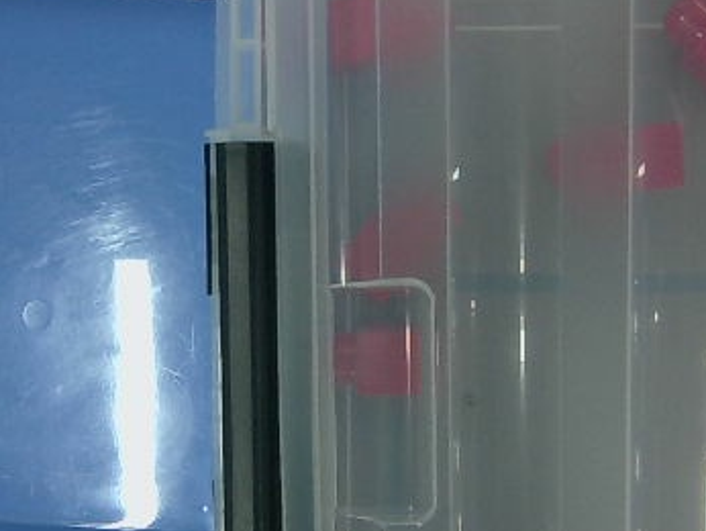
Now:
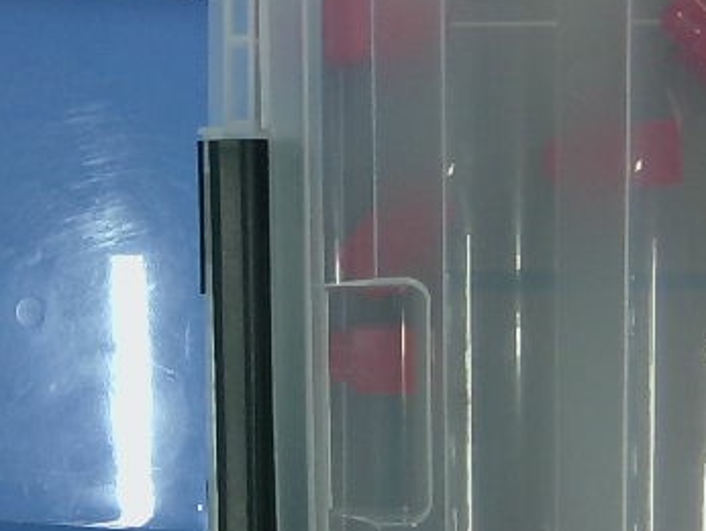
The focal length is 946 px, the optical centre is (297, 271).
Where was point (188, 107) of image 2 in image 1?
[194, 110]
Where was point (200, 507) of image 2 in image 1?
[206, 508]
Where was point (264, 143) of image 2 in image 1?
[270, 146]
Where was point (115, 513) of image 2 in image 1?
[120, 514]
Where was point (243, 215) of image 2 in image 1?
[250, 217]
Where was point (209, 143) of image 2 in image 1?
[215, 146]
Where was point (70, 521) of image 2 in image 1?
[75, 523]
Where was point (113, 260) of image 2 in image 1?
[119, 262]
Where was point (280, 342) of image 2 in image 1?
[286, 342]
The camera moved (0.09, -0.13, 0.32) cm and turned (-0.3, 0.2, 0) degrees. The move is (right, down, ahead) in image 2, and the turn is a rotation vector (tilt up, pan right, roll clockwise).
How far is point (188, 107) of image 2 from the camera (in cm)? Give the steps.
In image 1: (194, 110)
Lens distortion: small
Corrected for the turn = (194, 110) rotated by (0.3, -0.2, 0) degrees = (191, 105)
Disparity in x = 191 − 188 = 3 px, too small to triangulate
Depth by eye ≈ 48.2 cm
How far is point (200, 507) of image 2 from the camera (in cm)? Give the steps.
In image 1: (206, 508)
Lens distortion: small
Corrected for the turn = (206, 508) rotated by (0.3, -0.2, 0) degrees = (203, 503)
Disparity in y = 503 − 507 = -4 px, too small to triangulate
Depth by eye ≈ 49.7 cm
